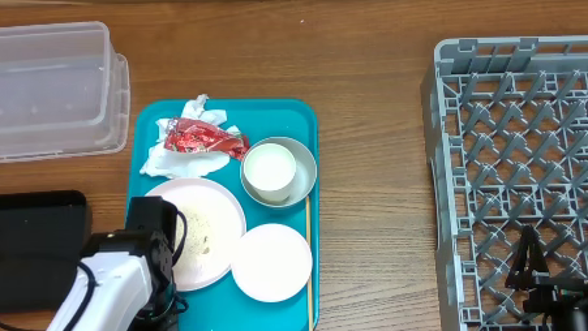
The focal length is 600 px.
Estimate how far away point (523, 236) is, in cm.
73.8
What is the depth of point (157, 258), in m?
0.63
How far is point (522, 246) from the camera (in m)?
0.73
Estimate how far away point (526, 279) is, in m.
0.69
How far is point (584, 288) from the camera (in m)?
0.68
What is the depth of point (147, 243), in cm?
61.3
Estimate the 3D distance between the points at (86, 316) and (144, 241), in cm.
12.4
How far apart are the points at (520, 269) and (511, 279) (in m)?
0.02
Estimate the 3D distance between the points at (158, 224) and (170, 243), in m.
0.03
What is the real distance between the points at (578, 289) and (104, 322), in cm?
50.9
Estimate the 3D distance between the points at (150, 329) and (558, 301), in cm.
50.1
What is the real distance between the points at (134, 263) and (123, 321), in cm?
6.0
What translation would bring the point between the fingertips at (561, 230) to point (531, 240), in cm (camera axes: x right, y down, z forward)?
-4.9, 1.1, -3.3
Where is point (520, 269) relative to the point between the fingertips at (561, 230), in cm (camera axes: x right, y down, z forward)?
-5.6, 4.8, -1.4
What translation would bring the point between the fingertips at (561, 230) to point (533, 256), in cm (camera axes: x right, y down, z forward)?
-5.3, 2.8, -5.1
